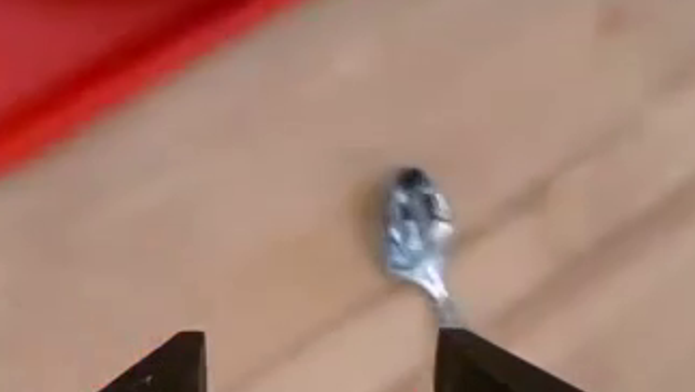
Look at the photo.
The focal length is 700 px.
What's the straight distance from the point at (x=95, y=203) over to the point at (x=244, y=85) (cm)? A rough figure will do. 9
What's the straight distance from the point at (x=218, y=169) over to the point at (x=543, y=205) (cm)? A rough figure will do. 18
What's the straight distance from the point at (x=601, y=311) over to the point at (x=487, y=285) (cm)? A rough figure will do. 8
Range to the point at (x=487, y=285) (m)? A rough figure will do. 0.38
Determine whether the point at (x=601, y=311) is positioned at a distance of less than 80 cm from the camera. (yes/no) Yes
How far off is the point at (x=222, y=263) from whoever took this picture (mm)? 319
